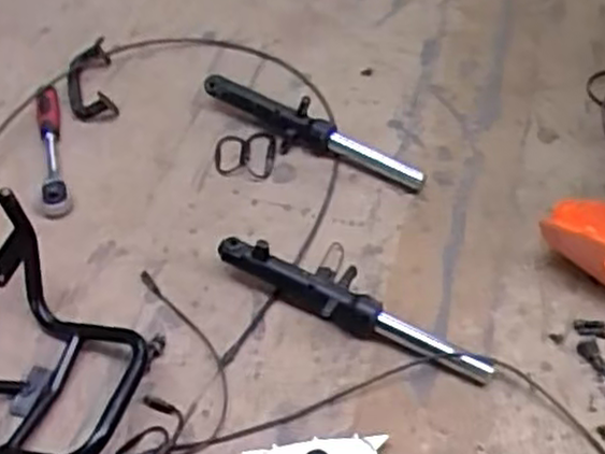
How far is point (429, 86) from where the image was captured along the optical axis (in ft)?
3.576

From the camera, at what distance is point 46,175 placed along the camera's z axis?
105.4 centimetres

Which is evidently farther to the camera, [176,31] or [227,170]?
[176,31]

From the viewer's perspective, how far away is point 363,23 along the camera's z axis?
3.720ft

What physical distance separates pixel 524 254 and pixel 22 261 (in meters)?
0.591

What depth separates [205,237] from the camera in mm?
993

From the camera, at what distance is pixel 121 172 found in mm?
1058

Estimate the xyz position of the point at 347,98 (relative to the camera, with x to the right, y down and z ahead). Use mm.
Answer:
(61, -173, 1067)

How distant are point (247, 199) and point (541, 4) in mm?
515

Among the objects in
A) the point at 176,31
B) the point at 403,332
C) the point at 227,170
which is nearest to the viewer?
the point at 403,332

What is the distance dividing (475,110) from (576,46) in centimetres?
19.3

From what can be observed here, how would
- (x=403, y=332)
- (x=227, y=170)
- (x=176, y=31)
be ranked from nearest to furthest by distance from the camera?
(x=403, y=332), (x=227, y=170), (x=176, y=31)

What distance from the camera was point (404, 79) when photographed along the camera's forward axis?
1116mm

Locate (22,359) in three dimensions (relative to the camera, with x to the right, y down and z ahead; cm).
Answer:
(-32.1, 15.2, 92.7)

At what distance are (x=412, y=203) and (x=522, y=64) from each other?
28.5 cm

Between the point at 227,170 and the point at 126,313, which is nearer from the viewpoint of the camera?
the point at 126,313

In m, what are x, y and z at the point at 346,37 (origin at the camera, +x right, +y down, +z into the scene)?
(0.064, -0.273, 1.141)

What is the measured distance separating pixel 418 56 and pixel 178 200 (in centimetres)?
40.0

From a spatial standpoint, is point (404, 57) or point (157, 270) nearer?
point (157, 270)

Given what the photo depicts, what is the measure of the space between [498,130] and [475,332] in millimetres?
290

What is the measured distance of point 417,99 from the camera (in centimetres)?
107.6

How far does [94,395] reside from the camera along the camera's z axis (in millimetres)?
910

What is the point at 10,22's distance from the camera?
124.0cm
